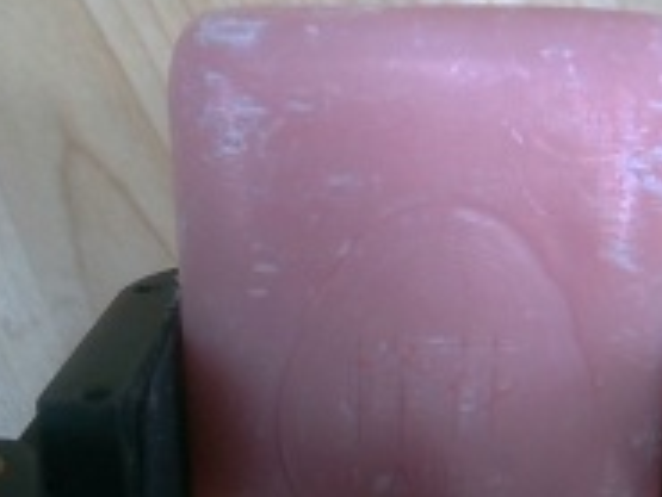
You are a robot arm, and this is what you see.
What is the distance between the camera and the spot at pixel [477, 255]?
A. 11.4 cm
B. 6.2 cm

B.

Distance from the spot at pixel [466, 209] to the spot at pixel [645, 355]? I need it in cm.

2.0 cm

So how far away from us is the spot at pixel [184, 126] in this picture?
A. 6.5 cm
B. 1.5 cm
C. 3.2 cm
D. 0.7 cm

A.

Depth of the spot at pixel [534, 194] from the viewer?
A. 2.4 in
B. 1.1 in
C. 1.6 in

A.

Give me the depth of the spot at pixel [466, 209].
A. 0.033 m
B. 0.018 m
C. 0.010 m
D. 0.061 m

D.

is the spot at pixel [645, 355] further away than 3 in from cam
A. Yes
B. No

B.

